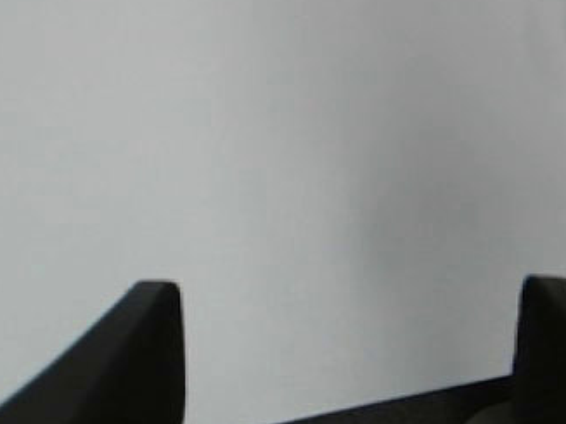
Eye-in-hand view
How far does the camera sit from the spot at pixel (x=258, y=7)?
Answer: 14.5 inches.
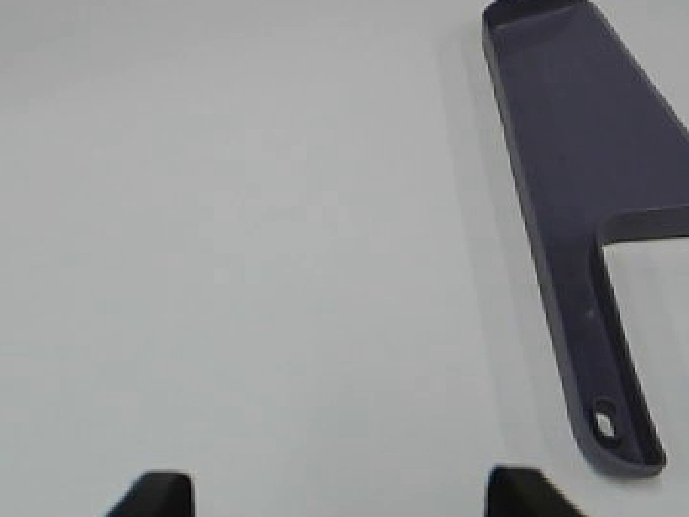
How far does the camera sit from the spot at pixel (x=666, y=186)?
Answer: 20.5 inches.
